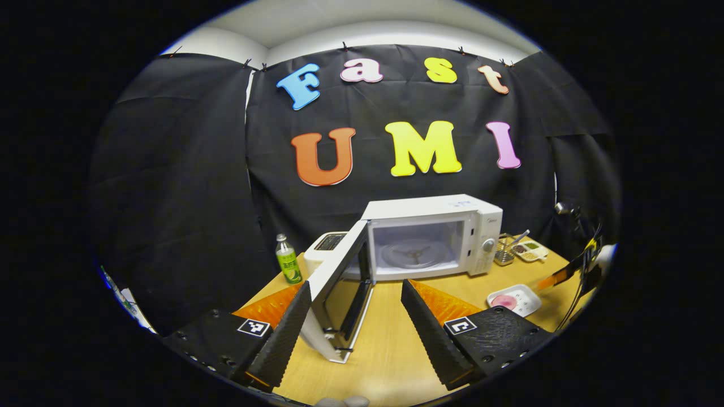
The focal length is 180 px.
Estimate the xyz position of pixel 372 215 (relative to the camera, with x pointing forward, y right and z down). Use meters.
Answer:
(0.469, 0.033, 0.029)

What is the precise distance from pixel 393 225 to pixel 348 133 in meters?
0.550

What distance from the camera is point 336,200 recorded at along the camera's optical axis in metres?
0.791

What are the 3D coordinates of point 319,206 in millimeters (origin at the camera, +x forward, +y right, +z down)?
(796, -182, 3)

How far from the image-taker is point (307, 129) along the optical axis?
0.754 metres

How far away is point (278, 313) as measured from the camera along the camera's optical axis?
0.278ft

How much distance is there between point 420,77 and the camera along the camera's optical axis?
662 mm

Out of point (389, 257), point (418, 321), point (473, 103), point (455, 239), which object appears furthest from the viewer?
point (473, 103)

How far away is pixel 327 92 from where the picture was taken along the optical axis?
2.349 feet

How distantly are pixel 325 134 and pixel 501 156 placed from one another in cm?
86.7

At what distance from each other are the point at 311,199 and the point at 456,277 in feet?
2.211

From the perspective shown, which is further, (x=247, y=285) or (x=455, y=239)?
(x=247, y=285)

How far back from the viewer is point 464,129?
2.282 ft

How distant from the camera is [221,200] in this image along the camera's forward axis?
0.614 m

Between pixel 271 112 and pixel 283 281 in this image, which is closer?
pixel 283 281

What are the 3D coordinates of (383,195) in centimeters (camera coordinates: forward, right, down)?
(78.3, 10.2, -5.0)

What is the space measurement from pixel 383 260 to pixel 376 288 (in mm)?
115

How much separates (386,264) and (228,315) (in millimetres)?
530

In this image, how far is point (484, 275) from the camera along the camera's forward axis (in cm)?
42.4

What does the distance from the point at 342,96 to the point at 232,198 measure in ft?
2.432

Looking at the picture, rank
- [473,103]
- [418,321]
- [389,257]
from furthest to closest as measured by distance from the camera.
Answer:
[473,103] > [389,257] > [418,321]

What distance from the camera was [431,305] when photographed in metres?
0.093

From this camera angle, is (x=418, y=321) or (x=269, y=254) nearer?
(x=418, y=321)
